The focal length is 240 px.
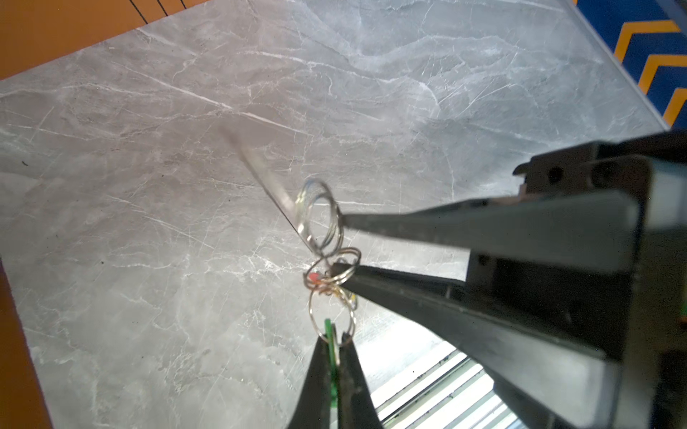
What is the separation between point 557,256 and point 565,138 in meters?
0.561

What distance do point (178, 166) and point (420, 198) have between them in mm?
408

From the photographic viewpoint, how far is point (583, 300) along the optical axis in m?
0.071

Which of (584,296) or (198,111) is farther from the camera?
(198,111)

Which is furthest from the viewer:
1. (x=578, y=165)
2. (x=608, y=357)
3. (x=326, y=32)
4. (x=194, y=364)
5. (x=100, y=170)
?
(x=326, y=32)

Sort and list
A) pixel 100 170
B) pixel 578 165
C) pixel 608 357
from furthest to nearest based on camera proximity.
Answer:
pixel 100 170 > pixel 578 165 > pixel 608 357

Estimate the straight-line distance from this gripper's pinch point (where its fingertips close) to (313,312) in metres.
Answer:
0.293

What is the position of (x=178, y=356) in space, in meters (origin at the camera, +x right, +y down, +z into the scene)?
(-0.225, 0.197, 0.347)

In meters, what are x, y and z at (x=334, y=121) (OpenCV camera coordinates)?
(-0.002, -0.148, 0.430)

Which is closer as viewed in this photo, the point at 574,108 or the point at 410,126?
the point at 410,126

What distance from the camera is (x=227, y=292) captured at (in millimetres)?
367

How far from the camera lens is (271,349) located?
14.03 inches

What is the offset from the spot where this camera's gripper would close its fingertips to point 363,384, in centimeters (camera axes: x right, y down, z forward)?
(0.9, -0.4, -2.5)

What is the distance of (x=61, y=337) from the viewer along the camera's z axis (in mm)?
341

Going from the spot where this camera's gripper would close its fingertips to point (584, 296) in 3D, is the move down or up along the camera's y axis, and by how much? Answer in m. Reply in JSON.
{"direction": "up", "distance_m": 0.027}

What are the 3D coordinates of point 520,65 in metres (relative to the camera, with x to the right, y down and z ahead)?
(0.370, -0.269, 0.480)

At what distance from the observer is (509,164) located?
0.438 metres

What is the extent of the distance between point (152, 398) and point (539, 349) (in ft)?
1.510

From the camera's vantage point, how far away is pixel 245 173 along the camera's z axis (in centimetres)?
40.2

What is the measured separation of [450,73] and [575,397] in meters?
0.522

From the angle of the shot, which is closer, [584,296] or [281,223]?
[584,296]

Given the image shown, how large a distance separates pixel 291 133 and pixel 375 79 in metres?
0.186

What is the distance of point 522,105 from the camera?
464 mm

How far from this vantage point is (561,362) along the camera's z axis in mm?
65

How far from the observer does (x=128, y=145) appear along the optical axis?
0.398 metres

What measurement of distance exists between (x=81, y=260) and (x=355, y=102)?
497 millimetres

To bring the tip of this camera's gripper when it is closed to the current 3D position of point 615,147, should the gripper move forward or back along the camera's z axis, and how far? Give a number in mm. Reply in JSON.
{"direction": "back", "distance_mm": 17}
